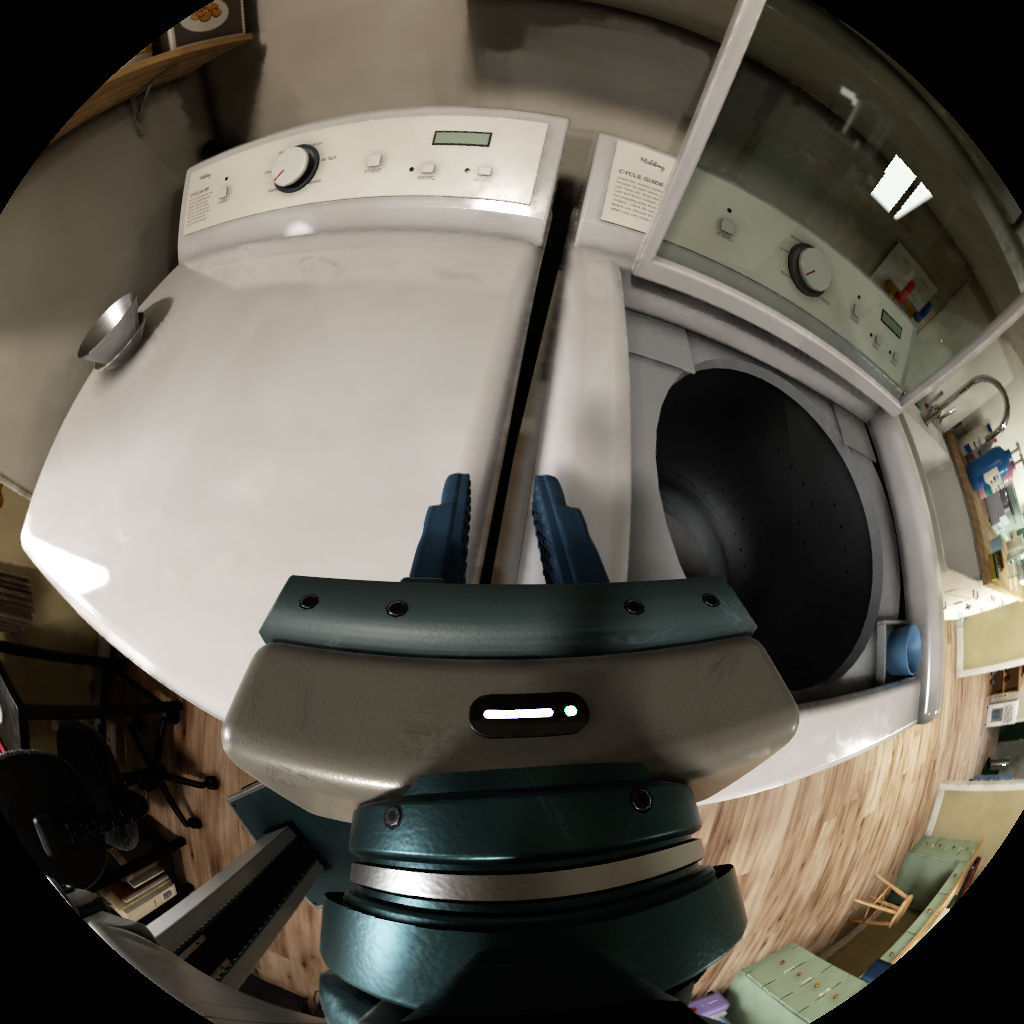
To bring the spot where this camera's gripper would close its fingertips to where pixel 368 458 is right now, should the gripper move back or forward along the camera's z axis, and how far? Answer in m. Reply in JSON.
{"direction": "forward", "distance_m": 0.068}

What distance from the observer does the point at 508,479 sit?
1.271 m

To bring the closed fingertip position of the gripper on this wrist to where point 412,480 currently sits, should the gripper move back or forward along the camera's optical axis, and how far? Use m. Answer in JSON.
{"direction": "forward", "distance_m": 0.066}

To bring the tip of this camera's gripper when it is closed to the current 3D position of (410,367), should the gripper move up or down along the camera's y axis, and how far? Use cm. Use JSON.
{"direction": "up", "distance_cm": 10.8}

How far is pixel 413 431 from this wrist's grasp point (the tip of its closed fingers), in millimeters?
114

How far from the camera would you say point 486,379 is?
0.876 ft

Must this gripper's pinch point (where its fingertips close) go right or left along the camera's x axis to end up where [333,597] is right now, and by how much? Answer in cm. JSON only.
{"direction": "left", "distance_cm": 3.4}

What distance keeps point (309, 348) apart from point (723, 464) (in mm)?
769

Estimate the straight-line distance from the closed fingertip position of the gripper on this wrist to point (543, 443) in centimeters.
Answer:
10.1

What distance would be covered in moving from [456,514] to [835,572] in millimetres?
690

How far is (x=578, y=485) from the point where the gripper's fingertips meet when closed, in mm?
78

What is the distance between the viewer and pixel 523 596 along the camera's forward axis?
0.075m

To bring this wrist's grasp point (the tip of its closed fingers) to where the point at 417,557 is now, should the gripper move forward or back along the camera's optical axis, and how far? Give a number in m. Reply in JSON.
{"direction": "back", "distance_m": 0.060}

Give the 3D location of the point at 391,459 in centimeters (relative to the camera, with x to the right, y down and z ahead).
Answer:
(-8.3, -3.6, 23.4)

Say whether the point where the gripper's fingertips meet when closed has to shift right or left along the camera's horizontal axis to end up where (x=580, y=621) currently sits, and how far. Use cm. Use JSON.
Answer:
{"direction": "right", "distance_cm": 1.9}

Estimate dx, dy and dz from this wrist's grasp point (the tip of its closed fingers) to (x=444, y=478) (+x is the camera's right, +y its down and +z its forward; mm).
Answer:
(-40, -14, 69)

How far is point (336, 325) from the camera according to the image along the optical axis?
276mm

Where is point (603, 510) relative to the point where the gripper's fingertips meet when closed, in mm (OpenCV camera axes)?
(63, 8, 57)

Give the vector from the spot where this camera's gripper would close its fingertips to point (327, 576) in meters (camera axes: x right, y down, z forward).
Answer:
(-0.111, 0.049, 0.037)

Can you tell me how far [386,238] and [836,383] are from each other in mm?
705
